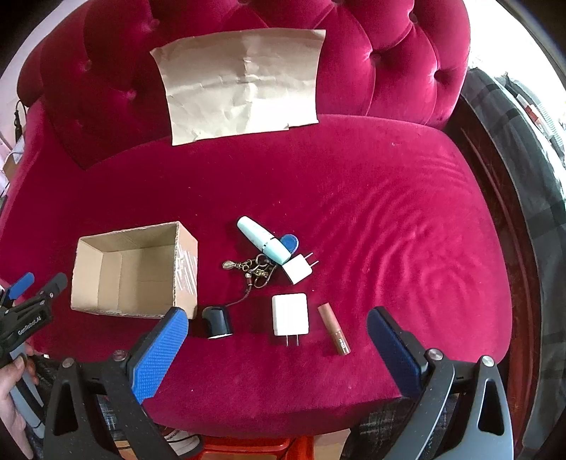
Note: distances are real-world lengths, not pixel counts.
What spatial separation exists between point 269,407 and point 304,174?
0.352 meters

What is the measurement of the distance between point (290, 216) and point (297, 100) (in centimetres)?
25.6

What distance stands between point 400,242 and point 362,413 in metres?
0.262

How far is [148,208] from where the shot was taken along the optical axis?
13.05 inches

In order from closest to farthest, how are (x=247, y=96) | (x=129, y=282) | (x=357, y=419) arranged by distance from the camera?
(x=357, y=419), (x=129, y=282), (x=247, y=96)

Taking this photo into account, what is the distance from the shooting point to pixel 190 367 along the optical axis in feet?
0.808

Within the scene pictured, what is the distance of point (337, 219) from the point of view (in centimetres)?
31.3

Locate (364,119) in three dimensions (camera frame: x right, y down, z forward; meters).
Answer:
(0.186, -0.276, 0.396)

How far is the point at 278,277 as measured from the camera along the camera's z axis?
0.290m

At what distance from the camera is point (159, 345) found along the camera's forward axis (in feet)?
0.254

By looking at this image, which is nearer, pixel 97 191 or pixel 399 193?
pixel 399 193

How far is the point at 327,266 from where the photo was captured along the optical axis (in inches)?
11.48

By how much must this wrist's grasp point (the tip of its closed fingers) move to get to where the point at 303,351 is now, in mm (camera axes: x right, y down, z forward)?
(29, 101, 126)

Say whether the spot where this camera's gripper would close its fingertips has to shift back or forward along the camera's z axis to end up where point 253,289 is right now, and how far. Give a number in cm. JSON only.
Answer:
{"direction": "forward", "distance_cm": 15.6}

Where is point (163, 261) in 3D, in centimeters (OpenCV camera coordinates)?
(-17.5, 2.6, 29.4)

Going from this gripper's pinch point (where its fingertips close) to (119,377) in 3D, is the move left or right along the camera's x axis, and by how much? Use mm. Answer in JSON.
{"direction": "left", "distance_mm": 57}

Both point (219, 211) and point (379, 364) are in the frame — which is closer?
point (379, 364)

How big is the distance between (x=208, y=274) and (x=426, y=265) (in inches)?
13.20

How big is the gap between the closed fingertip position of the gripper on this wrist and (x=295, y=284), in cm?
15.9

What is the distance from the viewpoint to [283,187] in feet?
1.096

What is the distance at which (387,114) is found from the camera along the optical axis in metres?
0.406

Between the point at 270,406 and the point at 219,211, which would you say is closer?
the point at 270,406

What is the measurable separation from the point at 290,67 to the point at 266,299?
410mm

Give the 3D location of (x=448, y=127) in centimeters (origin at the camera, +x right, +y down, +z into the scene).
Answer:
(48.7, -33.7, 41.5)

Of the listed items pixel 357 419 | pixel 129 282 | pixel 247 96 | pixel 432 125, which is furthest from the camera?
pixel 432 125

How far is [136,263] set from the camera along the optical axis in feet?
0.967

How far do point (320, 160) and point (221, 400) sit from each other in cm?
40.3
